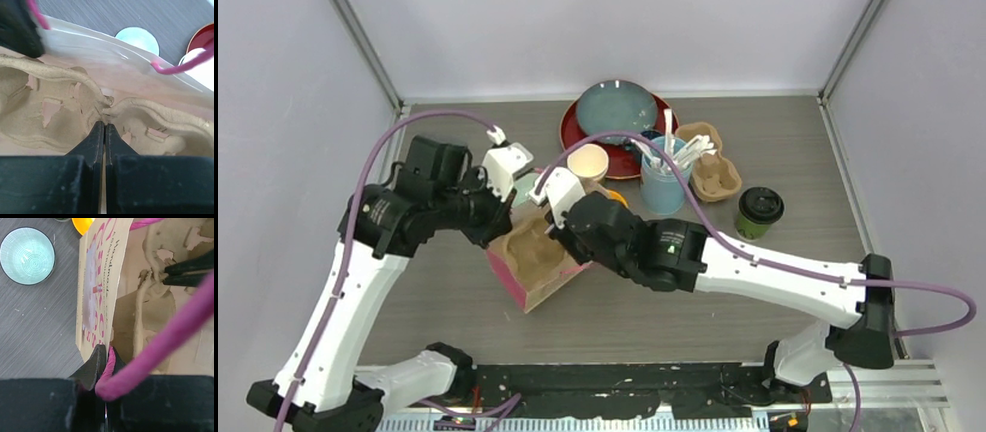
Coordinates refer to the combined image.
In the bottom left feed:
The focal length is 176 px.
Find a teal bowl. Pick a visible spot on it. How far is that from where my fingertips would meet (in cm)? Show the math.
Where the fingertips would meet: pixel (105, 347), depth ≈ 14.9 cm
Teal bowl: pixel (27, 256), depth ≈ 38.4 cm
Forward = object depth - fingertip depth = 38.4 - 14.9 = 23.5 cm
Right of the fingertips ≈ -17.9 cm
Down from the fingertips ≈ -17.3 cm
Straight-line distance = sqrt(forward^2 + right^2 + down^2) = sqrt(23.5^2 + (-17.9)^2 + (-17.3)^2) = 34.2 cm
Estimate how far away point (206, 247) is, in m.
0.172
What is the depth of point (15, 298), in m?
0.411
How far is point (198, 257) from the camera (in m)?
0.120
